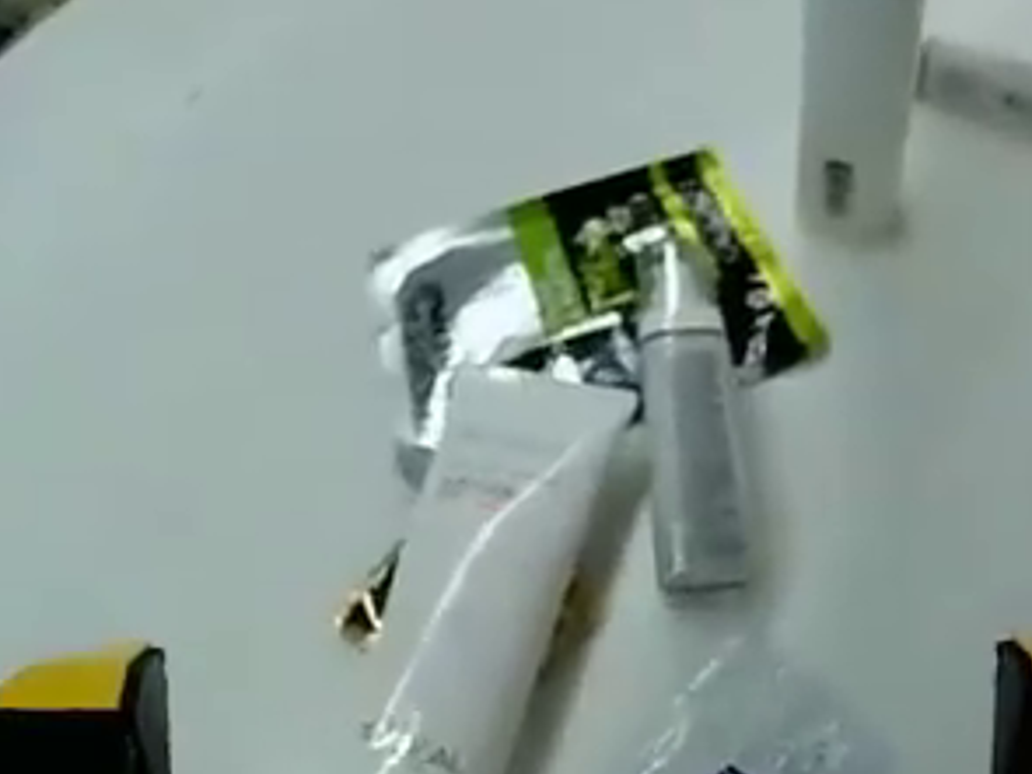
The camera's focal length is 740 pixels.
Hey, how wide's the slim silver bottle?
Answer: I'd put it at 2.7 cm.
what depth is the slim silver bottle at
Answer: Roughly 20.4 cm from the viewpoint.
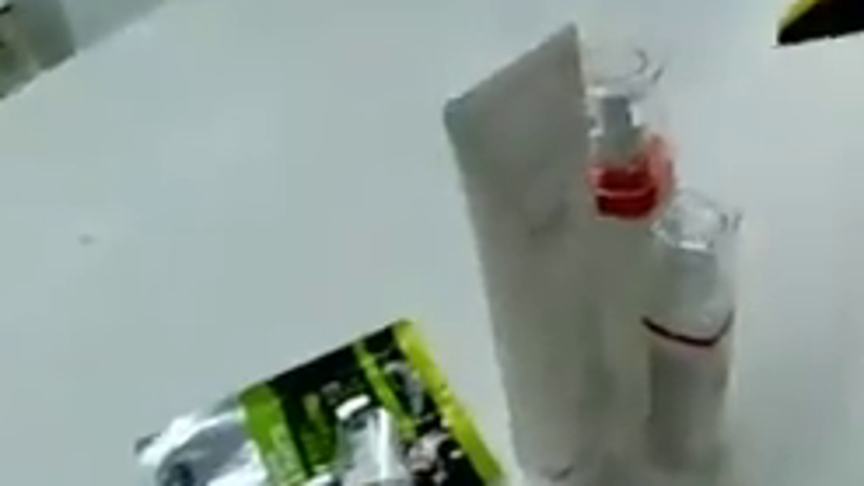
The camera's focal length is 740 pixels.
Hey, how wide's the small white bottle at (x=690, y=239)?
Answer: I'd put it at 3.1 cm.
what depth is the small white bottle at (x=690, y=239) at
Answer: Roughly 22.6 cm from the viewpoint.
